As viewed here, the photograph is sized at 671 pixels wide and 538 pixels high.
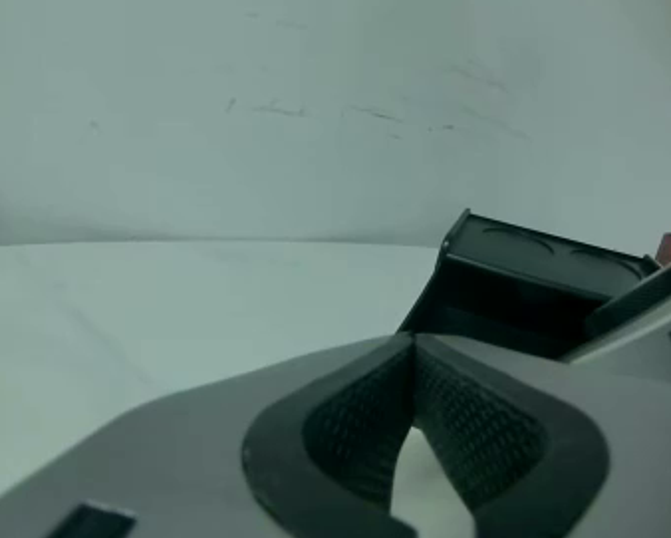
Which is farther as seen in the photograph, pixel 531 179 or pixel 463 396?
pixel 531 179

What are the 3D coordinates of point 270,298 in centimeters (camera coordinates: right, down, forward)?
(-6.1, 2.9, 29.7)

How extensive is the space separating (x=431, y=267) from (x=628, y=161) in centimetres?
71.4

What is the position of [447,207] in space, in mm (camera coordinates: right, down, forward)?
(174, -92, 439)

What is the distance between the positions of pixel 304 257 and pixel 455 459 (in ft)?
0.994

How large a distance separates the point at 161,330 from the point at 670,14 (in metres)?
1.369

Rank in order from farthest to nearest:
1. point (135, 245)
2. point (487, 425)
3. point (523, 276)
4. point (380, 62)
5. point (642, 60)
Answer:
point (642, 60) → point (135, 245) → point (380, 62) → point (523, 276) → point (487, 425)

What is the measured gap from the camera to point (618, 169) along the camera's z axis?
52.3cm

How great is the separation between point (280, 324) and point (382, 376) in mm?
179

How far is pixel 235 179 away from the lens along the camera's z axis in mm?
352

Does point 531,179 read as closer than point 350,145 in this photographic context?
No

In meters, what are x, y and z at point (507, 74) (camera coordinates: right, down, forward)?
(0.263, -0.299, 0.348)

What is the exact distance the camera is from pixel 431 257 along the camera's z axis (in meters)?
0.405

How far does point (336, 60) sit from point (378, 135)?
0.364 ft

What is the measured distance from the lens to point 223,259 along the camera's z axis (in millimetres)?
347

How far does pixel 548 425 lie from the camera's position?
0.055m

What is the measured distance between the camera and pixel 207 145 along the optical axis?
0.326 meters

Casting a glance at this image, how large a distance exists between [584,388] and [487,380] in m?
0.027

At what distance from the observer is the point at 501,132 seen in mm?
396

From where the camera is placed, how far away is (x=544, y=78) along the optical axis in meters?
0.362

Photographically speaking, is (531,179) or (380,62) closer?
(380,62)

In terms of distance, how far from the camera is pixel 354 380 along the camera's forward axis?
0.292 ft

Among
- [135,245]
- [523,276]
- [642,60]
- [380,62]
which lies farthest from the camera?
[642,60]
